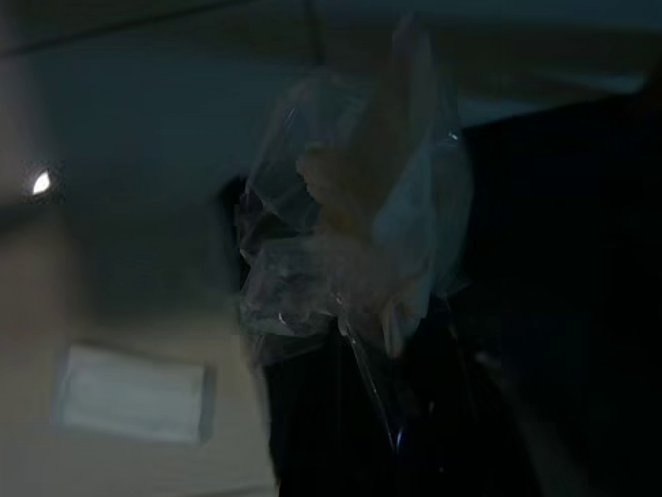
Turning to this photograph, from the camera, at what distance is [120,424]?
605mm

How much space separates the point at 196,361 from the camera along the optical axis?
0.60 m

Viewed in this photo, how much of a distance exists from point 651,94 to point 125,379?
1.963 ft

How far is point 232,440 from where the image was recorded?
60.6 centimetres

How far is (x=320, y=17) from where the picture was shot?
1.886ft

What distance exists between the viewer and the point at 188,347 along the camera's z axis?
596 millimetres

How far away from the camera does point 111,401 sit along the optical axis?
23.77 inches

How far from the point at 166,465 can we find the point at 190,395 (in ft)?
0.28

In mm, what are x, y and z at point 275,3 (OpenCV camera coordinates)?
(-58, -259, 575)

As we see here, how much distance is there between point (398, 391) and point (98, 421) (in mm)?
609

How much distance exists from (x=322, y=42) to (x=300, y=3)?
4.8 cm

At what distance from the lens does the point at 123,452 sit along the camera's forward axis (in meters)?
0.61

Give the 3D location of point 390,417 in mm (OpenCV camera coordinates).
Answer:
(9, 24, 82)

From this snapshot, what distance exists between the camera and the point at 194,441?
1.983 ft

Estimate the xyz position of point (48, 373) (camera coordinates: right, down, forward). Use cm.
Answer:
(-30.8, 13.6, 60.9)

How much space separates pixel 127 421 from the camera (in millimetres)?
604
